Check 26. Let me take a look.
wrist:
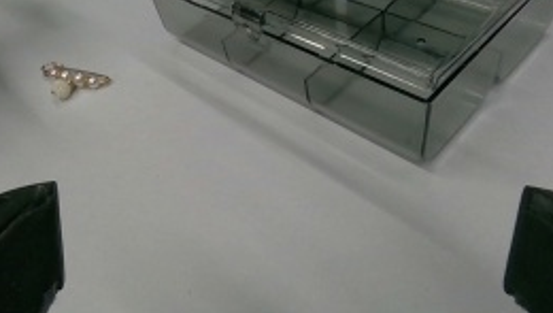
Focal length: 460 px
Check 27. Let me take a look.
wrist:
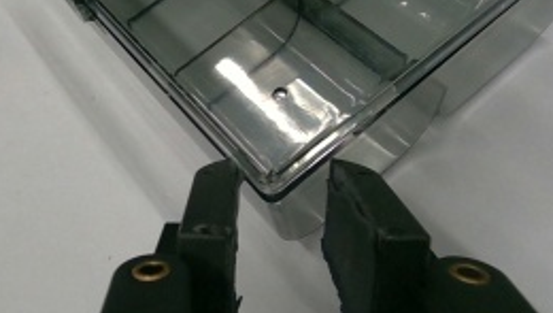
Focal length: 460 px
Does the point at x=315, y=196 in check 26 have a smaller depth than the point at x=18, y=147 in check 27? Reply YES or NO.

NO

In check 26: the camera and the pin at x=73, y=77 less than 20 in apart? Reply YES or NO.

YES

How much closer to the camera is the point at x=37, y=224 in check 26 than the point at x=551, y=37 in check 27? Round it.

4 in

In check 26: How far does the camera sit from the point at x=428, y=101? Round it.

roughly 7 in

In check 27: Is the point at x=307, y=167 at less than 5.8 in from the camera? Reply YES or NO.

YES

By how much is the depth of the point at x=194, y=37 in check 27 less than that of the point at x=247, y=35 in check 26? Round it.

2 in

